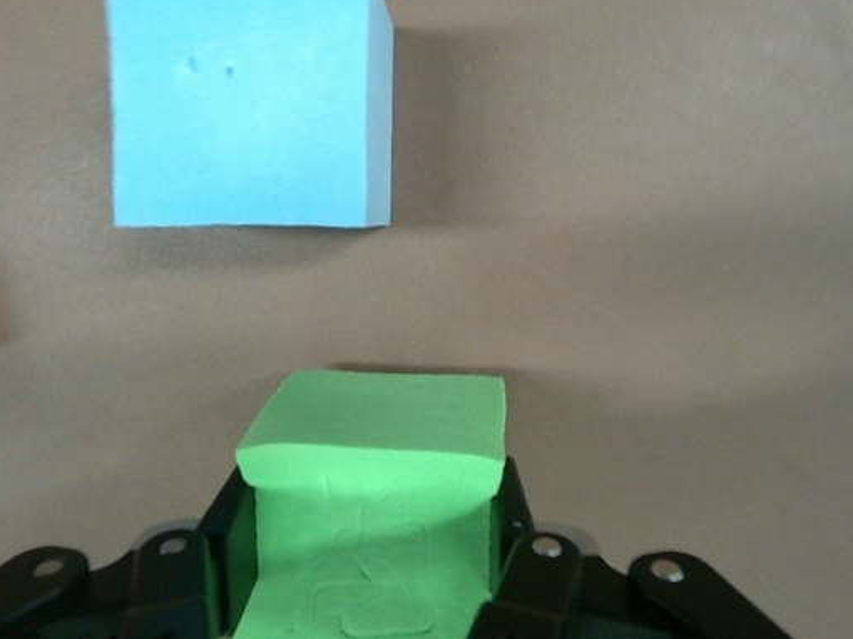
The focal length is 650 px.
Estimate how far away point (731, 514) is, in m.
0.20
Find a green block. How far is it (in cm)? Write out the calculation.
Location: (372, 469)
Edges: (258, 516), (489, 520)
Size in pixels = sqrt((489 - 258)^2 + (520 - 516)^2) = 231 px
Actual size: about 4.9 cm
Distance = focal length * actual size / size in pixels = 650 * 4.9 / 231 = 13.8 cm
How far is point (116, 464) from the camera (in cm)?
21.6
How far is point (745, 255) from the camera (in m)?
0.20
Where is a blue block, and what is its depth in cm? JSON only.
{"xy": [253, 59], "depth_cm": 14.3}
